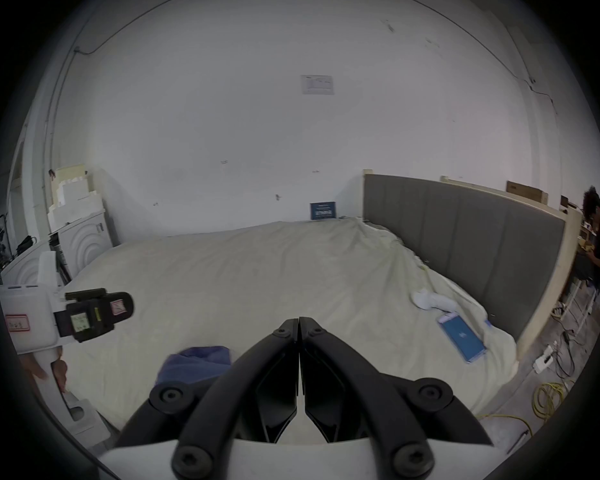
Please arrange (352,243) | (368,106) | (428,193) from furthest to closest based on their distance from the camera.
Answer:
(368,106)
(352,243)
(428,193)

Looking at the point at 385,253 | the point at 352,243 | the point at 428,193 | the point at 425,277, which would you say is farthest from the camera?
the point at 352,243

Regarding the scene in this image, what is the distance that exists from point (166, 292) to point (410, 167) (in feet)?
5.500

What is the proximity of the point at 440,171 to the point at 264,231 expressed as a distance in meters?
1.544

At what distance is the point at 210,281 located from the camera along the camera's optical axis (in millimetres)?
591

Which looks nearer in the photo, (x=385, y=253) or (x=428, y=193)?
(x=428, y=193)

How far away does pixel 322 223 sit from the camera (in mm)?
1111

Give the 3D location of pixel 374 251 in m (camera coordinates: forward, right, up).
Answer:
(0.693, 0.299, -0.045)

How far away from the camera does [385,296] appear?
1.502 ft

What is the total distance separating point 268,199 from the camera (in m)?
1.213

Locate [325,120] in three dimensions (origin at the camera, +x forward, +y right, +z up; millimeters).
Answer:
(1052, 169, 799)

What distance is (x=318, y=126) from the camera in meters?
1.065

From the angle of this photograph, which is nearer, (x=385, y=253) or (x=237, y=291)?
(x=237, y=291)

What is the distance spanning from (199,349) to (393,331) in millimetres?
445

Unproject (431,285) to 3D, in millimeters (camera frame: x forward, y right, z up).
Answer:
(454, 399, -137)

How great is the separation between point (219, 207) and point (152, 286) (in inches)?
30.41

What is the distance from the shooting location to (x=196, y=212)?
3.900 ft

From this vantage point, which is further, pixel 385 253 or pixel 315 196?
pixel 315 196

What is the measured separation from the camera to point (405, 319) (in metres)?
0.376

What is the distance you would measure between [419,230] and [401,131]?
98.5cm

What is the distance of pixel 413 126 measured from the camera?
1.077 meters

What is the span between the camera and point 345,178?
3.947ft

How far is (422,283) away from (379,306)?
181 millimetres
